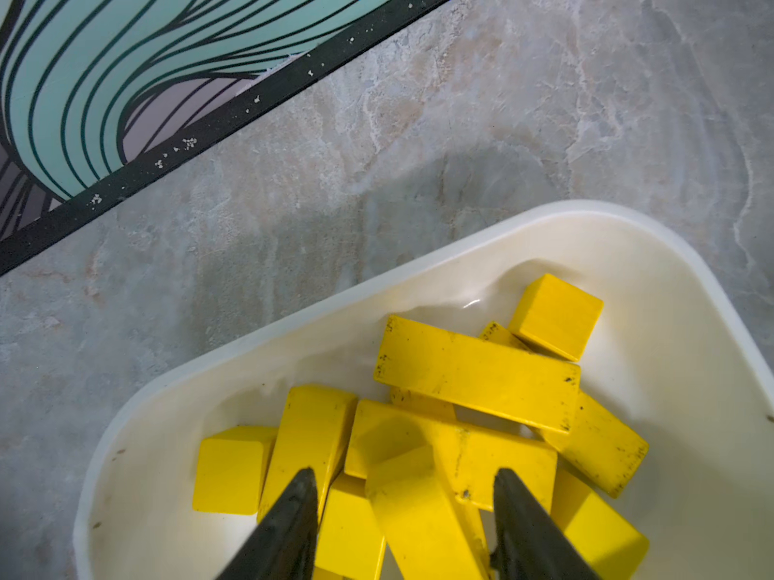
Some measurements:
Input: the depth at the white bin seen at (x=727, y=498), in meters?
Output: 0.130m
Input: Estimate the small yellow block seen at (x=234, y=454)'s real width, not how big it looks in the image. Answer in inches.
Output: 1.3in
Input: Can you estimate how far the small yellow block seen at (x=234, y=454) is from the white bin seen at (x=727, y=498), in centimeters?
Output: 20.9cm
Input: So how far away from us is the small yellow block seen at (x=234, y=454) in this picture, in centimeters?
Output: 15.0cm
